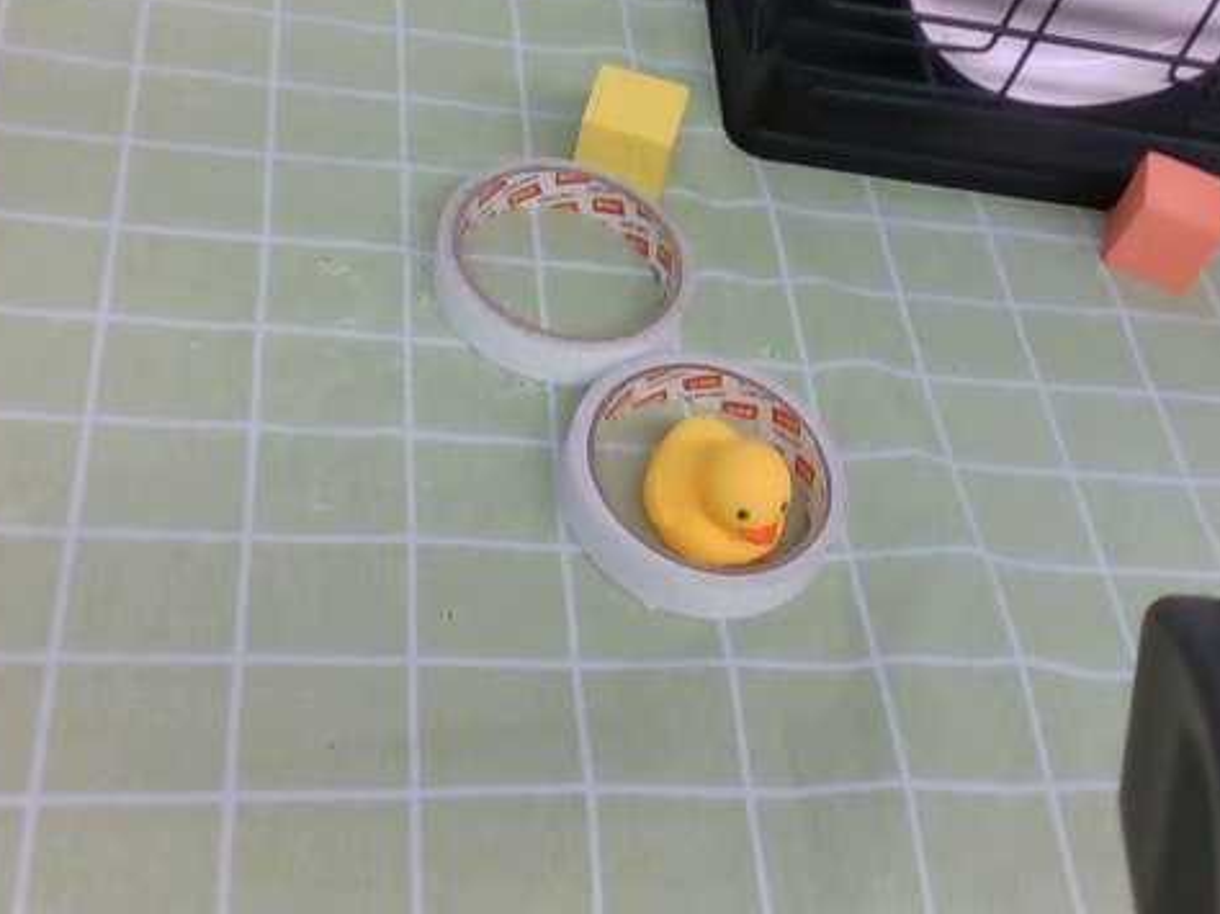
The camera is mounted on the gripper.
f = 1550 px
Going straight to the rubber duck from the orange cube seen at (1169, 220), does the wrist move toward the image's right or left side? Answer in JSON.
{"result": "left"}
Suppose the rubber duck is to be moved into the orange cube seen at (1169, 220)'s column of the photo. Is the needed shift toward the right? Answer in JSON.
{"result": "yes"}
